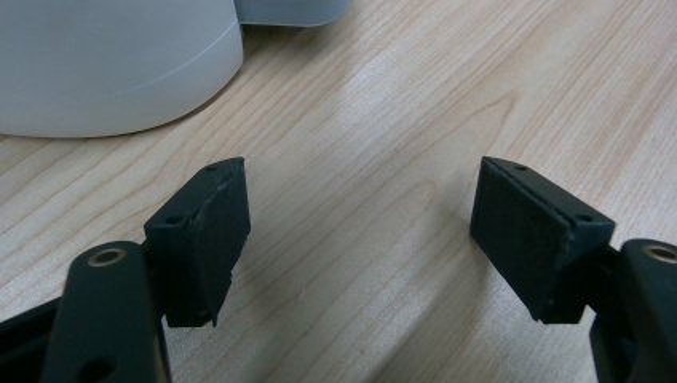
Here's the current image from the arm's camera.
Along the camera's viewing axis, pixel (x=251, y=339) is 9.2 centimetres out.
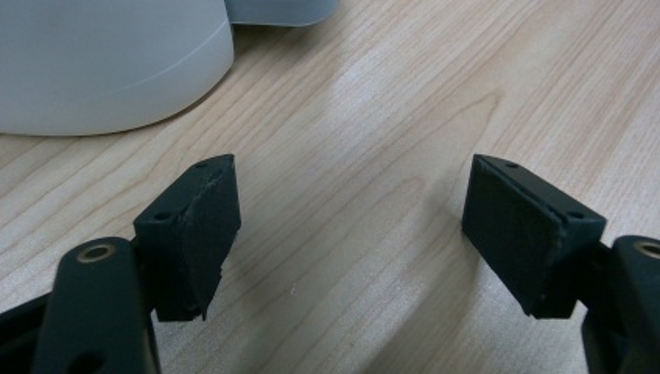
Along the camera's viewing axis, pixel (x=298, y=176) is 11.2 centimetres out.
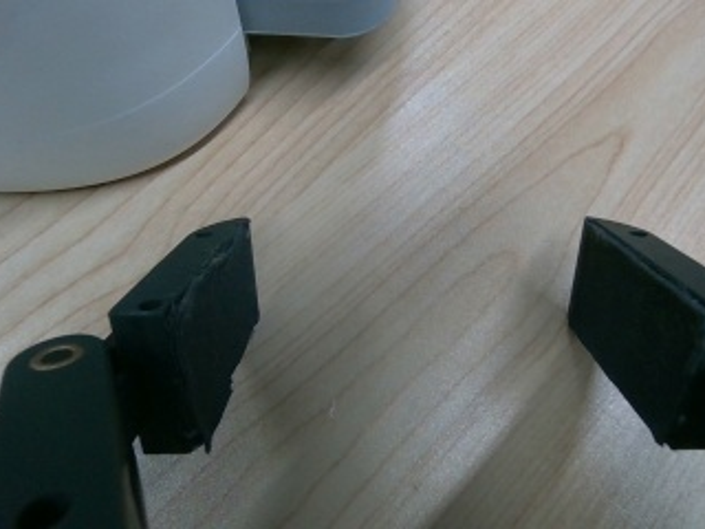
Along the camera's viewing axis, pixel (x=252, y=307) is 9.9 centimetres out.
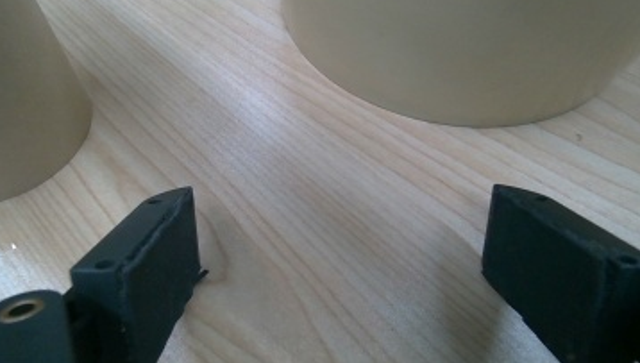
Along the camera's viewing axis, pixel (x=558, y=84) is 11.4 centimetres out.
